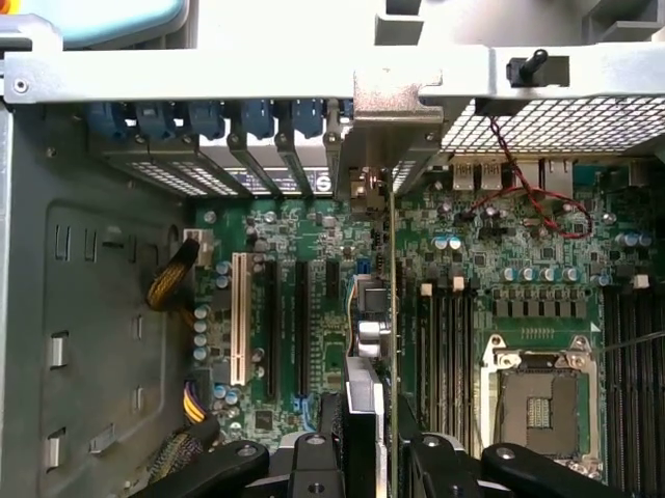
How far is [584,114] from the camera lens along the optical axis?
0.592 ft

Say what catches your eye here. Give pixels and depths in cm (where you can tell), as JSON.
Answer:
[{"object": "gpu", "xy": [388, 156]}, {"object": "green motherboard", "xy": [311, 223], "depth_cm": 28.1}]

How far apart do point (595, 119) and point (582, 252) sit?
0.12 m

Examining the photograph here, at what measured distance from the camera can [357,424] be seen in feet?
0.36

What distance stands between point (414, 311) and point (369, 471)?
0.17 metres

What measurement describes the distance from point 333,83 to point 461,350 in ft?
0.67

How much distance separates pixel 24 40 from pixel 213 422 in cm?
20.0

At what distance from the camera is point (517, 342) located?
27.1cm

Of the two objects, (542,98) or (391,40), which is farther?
(391,40)

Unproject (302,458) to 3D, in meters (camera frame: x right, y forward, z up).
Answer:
(-0.006, 0.090, -0.045)

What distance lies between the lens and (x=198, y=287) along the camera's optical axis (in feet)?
0.92

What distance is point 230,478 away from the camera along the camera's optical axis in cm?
8.3

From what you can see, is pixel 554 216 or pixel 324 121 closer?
pixel 324 121

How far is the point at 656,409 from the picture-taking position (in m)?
0.27

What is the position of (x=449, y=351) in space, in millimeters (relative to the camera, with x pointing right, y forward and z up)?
(77, 268, -64)

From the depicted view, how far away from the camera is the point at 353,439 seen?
109 millimetres

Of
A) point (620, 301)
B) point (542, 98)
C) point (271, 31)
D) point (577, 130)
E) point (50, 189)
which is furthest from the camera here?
point (271, 31)

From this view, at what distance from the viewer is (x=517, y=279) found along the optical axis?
0.27m
